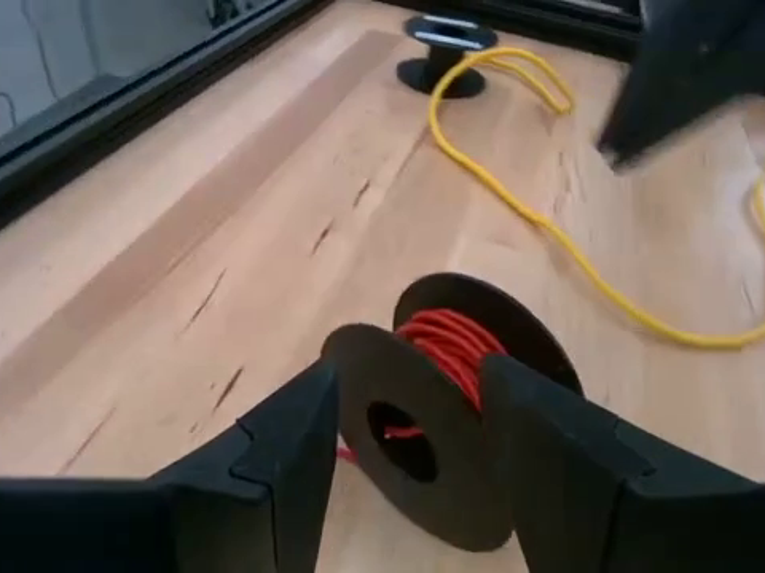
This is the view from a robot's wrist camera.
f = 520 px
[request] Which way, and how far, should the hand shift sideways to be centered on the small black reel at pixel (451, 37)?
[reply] Roughly 1.9 inches right for the small black reel at pixel (451, 37).
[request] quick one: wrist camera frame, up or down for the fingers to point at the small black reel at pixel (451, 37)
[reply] Go up to aim at the small black reel at pixel (451, 37).
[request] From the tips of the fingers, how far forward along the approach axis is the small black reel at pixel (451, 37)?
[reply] Close to 11.3 inches.
